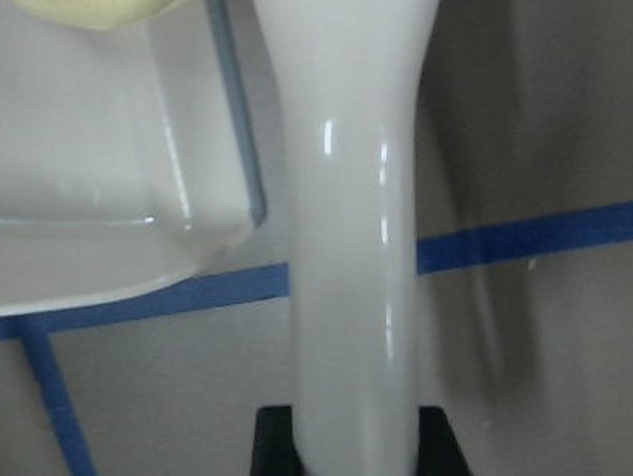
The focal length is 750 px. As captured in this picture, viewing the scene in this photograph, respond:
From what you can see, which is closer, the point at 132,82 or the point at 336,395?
the point at 336,395

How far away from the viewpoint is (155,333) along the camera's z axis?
22.2 cm

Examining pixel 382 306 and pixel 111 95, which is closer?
pixel 382 306

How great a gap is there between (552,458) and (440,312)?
5.1 centimetres

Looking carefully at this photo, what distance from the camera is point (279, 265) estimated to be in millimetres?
207

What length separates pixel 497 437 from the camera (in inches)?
8.35

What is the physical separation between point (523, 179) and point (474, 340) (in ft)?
0.15

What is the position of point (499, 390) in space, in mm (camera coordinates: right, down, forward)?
(49, 41, 207)

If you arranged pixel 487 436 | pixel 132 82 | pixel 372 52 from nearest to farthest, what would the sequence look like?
pixel 372 52, pixel 132 82, pixel 487 436

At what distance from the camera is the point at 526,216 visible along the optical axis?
189mm

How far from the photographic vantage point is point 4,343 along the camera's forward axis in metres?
0.23

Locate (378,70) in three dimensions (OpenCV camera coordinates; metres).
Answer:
(0.010, -0.028, 0.125)

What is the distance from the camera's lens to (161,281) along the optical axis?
0.20 metres

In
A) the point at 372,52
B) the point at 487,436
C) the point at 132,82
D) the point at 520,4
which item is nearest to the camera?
the point at 372,52

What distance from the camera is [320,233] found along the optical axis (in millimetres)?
131

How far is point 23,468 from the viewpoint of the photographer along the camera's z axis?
0.824 feet

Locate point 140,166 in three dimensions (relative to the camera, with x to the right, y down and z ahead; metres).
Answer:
(-0.047, -0.019, 0.200)

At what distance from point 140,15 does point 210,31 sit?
22 mm

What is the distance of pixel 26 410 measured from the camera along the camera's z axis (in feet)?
0.80

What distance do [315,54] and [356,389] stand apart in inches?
2.27

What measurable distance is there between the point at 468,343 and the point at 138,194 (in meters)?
0.10

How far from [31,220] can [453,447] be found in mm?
132

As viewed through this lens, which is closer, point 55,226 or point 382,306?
point 382,306
